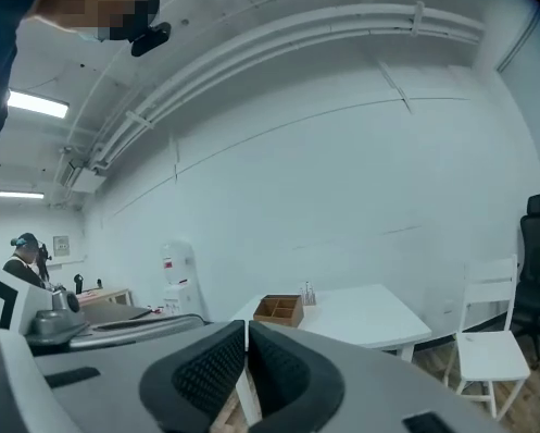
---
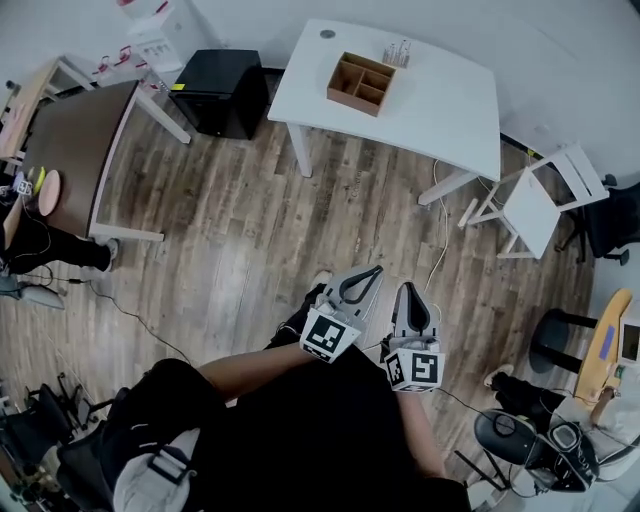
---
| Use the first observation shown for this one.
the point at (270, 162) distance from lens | 1.44 m |
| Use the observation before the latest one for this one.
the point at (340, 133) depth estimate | 1.28 m |
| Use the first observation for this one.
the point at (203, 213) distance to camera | 1.61 m |
